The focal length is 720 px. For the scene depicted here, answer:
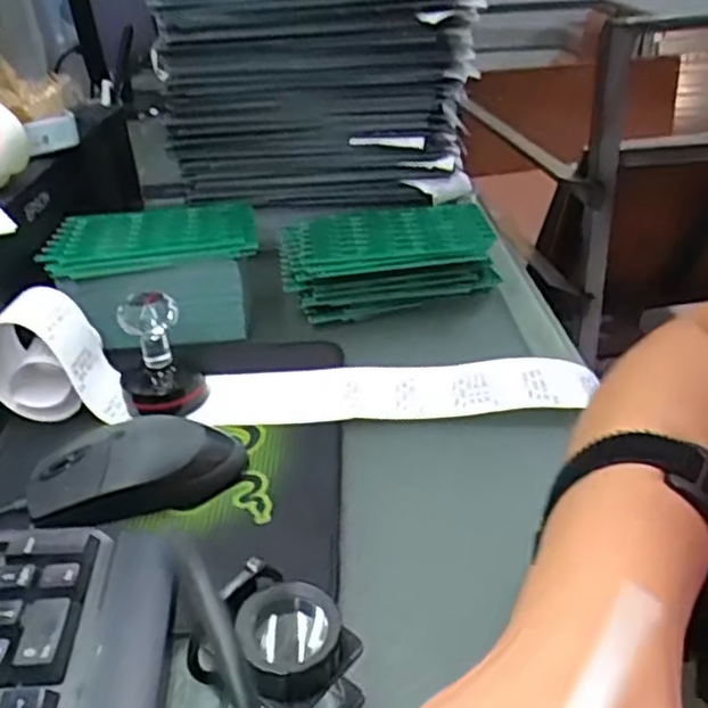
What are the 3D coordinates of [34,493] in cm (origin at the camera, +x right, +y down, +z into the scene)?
(-17.0, 7.4, 38.3)

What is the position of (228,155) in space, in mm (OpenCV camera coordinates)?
(-111, -175, 636)

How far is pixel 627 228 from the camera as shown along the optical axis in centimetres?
125.2

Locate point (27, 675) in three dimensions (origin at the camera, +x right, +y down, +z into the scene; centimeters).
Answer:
(-12.4, 12.3, 27.5)

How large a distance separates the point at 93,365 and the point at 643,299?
1273 millimetres

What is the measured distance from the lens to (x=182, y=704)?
29.3 centimetres

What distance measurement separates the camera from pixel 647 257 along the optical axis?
1.343m

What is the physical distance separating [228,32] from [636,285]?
106.4cm

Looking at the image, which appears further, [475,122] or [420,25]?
[475,122]

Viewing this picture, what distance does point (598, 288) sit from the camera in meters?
1.237

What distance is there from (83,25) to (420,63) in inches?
28.01

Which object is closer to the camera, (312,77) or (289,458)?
(289,458)

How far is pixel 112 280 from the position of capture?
1.675 feet

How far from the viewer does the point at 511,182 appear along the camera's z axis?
1892mm

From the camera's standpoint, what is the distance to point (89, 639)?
0.295 metres

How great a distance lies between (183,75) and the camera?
605mm

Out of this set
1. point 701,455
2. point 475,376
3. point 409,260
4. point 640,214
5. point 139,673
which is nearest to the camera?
point 701,455

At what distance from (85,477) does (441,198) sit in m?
0.393

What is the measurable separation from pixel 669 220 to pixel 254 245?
0.991m

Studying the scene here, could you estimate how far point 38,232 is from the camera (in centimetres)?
52.8

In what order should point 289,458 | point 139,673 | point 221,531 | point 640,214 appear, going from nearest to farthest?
point 139,673, point 221,531, point 289,458, point 640,214

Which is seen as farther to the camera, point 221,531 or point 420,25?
point 420,25

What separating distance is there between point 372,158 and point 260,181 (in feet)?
0.335
